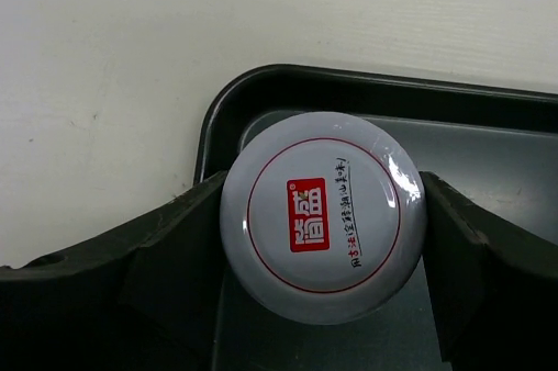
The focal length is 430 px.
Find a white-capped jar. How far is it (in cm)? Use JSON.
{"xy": [322, 214], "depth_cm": 11.2}
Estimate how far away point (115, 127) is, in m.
0.22
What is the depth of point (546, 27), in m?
0.26
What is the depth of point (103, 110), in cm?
21.9
